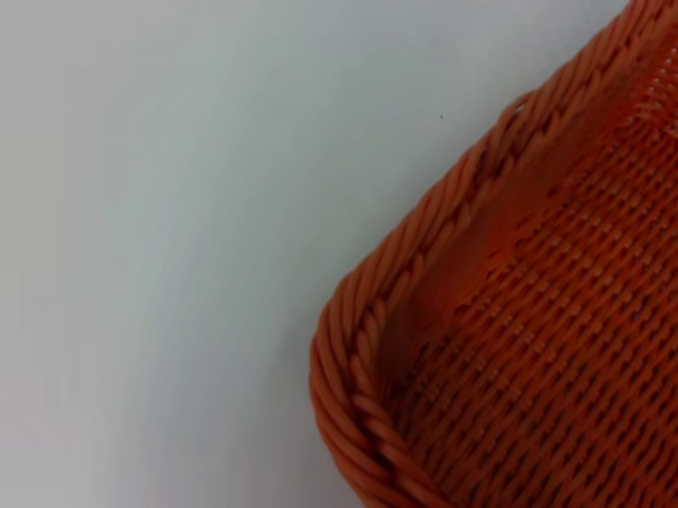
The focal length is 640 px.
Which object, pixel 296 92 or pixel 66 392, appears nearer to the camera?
pixel 66 392

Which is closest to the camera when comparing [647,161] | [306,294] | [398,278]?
[398,278]

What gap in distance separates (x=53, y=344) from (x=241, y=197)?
0.273ft

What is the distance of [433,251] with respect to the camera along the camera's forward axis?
181mm

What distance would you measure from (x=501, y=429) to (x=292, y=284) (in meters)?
0.092

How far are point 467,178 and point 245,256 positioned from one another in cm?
9.1

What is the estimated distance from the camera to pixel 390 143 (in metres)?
0.276

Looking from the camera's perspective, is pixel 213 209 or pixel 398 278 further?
pixel 213 209

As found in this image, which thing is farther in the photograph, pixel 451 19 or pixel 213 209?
pixel 451 19

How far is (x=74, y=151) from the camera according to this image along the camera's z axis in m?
0.230

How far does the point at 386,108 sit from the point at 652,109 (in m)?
0.134

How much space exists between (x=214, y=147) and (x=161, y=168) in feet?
0.073

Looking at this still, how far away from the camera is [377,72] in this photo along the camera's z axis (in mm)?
287

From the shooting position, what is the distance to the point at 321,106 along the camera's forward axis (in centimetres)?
27.1

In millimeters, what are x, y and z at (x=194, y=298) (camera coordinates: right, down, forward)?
(-48, 15, 225)

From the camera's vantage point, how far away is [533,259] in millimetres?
269

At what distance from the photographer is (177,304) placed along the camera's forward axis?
22.3cm

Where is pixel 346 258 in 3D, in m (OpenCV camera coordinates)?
(0.006, 0.001, 0.250)

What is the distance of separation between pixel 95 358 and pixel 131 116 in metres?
0.091

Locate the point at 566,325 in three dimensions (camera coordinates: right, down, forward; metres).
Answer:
(0.094, 0.028, 0.262)

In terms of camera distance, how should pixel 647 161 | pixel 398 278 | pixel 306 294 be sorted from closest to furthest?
pixel 398 278 < pixel 306 294 < pixel 647 161

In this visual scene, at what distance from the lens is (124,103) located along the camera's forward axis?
243 mm

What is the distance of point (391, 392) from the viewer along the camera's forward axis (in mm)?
229
